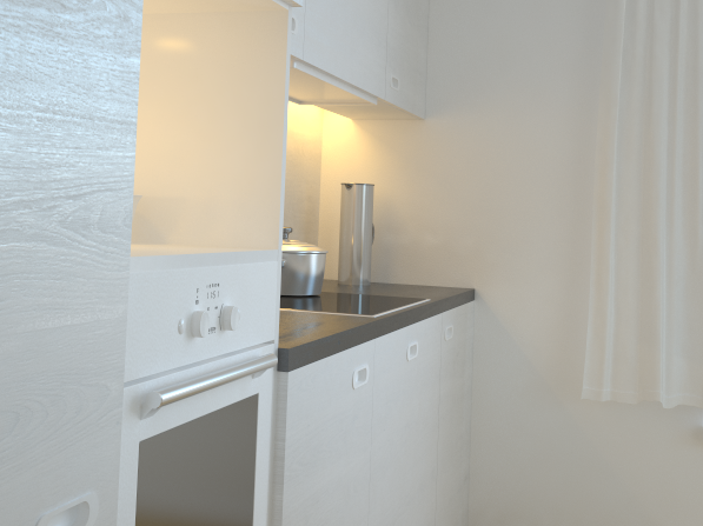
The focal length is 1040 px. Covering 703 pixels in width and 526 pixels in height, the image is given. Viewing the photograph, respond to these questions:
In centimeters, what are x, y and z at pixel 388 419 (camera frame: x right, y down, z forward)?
(9, 37, 257)

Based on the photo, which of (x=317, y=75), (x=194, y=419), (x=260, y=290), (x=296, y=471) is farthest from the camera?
(x=317, y=75)

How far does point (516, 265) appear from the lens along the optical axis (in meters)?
3.71

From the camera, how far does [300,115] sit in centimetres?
364

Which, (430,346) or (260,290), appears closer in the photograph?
(260,290)

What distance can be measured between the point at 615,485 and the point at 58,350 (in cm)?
289

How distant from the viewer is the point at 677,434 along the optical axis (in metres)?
3.59

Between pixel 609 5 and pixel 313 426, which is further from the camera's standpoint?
pixel 609 5

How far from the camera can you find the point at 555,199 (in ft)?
12.0

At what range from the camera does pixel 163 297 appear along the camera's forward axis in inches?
54.5

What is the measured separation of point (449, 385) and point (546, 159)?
35.3 inches

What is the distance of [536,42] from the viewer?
367 cm

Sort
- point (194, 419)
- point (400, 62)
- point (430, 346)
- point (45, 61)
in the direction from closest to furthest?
point (45, 61)
point (194, 419)
point (430, 346)
point (400, 62)

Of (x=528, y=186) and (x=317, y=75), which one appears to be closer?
(x=317, y=75)

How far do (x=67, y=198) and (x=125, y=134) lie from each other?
145mm

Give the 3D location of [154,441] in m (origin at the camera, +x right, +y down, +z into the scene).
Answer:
(-0.26, 0.23, 1.39)

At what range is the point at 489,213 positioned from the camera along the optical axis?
12.3 feet

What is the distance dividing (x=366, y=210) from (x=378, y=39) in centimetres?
73

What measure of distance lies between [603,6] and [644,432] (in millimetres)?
1451

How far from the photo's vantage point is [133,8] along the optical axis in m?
1.21

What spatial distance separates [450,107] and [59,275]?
2.80 metres

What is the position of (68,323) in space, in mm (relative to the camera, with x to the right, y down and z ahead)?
(-305, 65, 1121)

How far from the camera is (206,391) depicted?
1543 mm
